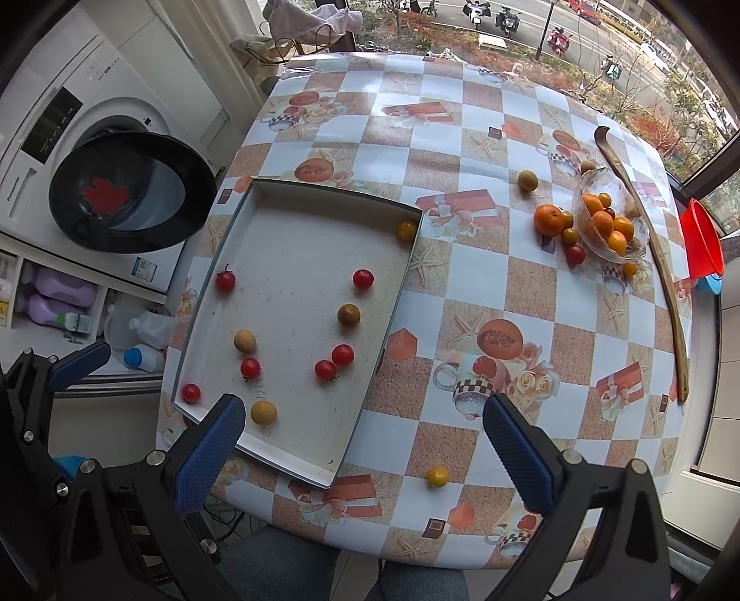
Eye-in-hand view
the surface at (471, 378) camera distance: 27 centimetres
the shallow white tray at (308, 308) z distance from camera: 30 centimetres
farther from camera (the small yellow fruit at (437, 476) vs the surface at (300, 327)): the surface at (300, 327)
